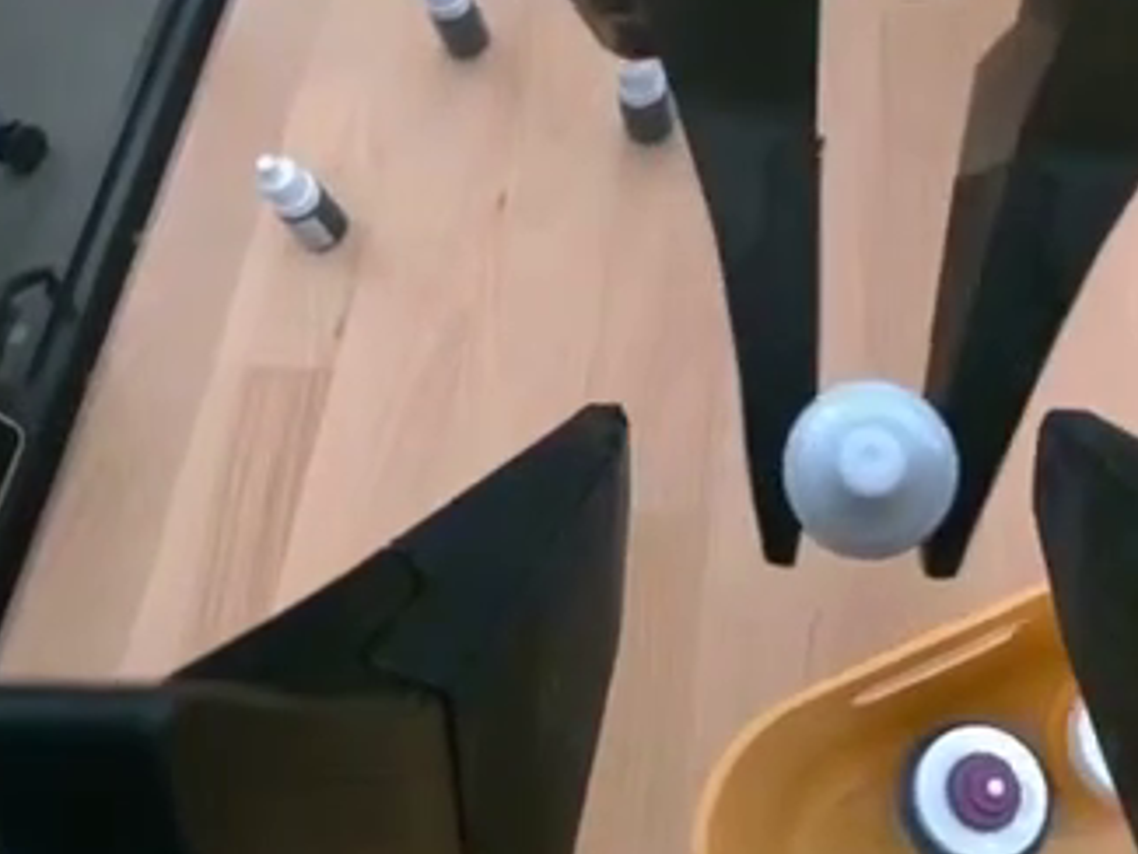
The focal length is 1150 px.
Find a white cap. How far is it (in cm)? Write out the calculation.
Pixel: (866, 474)
Opposite edges: (782, 470), (957, 470)
Size in pixels = 957 - 782 = 175 px
Real size ≈ 1.8 cm
Distance = focal length * real size / size in pixels = 1150 * 1.8 / 175 = 11.8 cm
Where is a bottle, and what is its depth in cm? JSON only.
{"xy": [292, 190], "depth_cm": 40.1}
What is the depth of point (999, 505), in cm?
36.3
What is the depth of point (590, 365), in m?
0.400
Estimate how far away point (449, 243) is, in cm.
42.9
